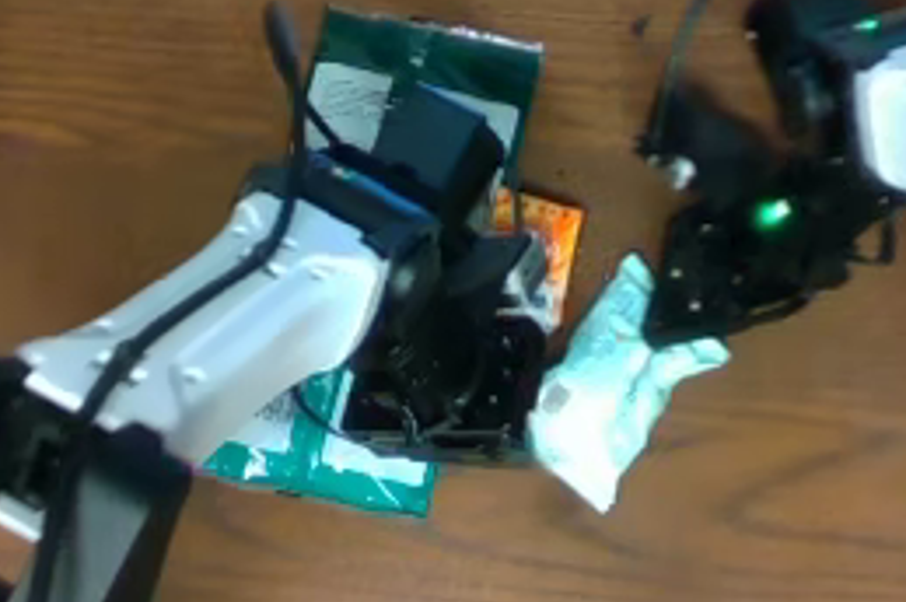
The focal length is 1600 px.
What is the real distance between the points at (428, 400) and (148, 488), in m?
0.321
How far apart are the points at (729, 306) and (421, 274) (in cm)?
21.4
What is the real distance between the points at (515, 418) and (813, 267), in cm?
18.0
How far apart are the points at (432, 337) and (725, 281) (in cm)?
16.7
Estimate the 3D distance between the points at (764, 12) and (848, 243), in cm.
12.7
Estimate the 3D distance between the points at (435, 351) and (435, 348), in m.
0.002
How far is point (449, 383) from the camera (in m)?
0.768
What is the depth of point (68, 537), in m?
0.451
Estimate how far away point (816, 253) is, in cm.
81.6
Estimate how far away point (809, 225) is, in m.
0.810
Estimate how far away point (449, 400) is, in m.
0.774
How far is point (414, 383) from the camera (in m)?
0.757
